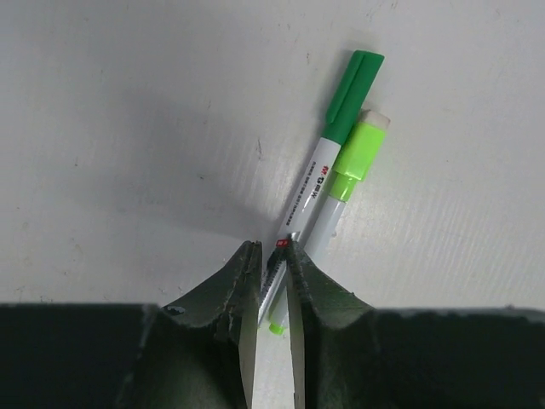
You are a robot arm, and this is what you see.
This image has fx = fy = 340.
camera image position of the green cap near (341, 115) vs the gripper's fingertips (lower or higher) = higher
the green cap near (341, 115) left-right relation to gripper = right
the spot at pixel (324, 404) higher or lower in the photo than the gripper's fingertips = lower
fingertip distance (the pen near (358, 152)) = 5.6 cm
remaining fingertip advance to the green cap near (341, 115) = 4.1 cm
